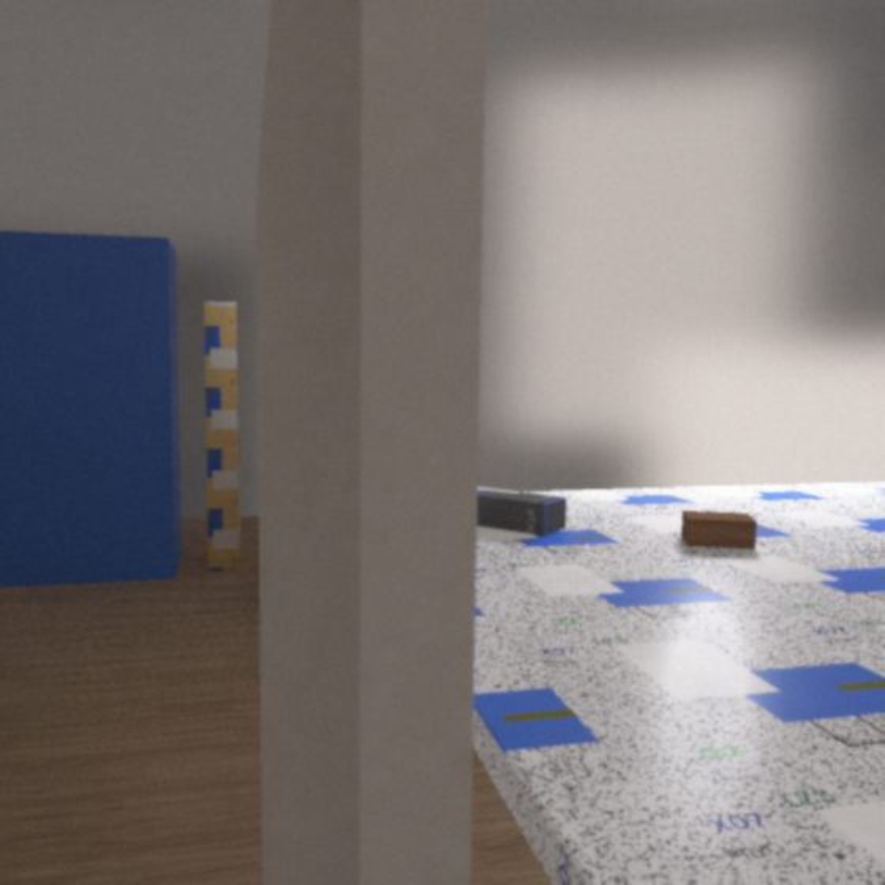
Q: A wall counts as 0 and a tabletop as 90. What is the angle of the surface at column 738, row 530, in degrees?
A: 1
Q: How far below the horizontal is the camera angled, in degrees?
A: 6
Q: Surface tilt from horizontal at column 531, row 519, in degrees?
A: 90
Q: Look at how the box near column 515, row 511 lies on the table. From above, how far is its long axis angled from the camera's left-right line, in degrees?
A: 33
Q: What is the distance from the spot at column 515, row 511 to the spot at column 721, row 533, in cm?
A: 24.5
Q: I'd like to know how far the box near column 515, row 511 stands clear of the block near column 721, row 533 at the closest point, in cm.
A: 14.3
